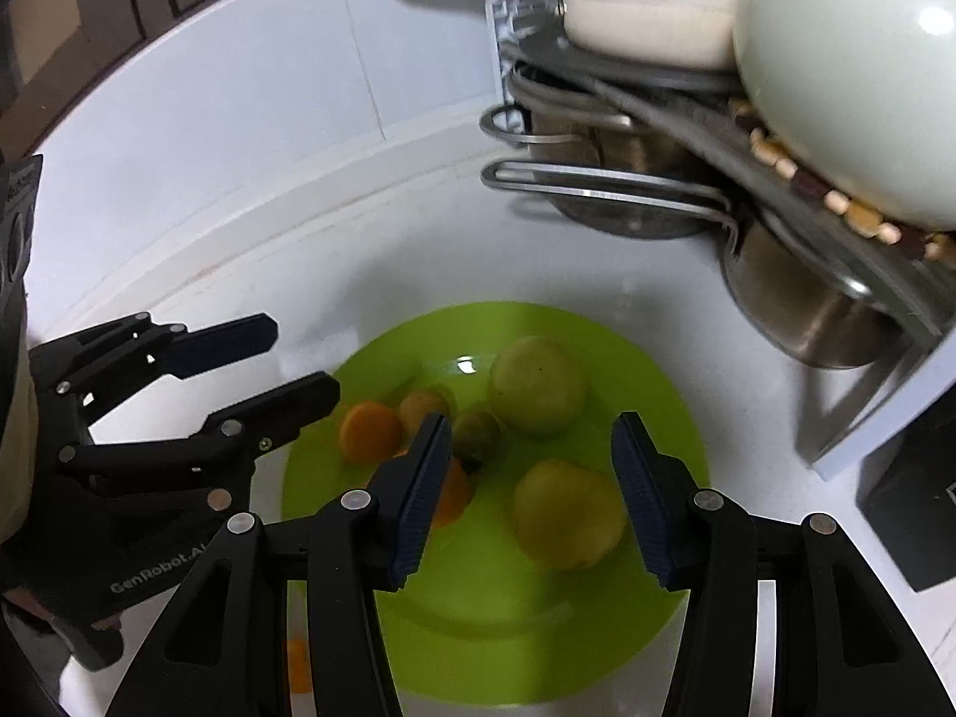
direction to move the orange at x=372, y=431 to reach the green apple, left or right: right
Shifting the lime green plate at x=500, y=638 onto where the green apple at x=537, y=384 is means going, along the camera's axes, 0.017 meters to the right, 0.112 meters up and 0.048 meters forward.
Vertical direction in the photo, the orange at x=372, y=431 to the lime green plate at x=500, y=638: down.
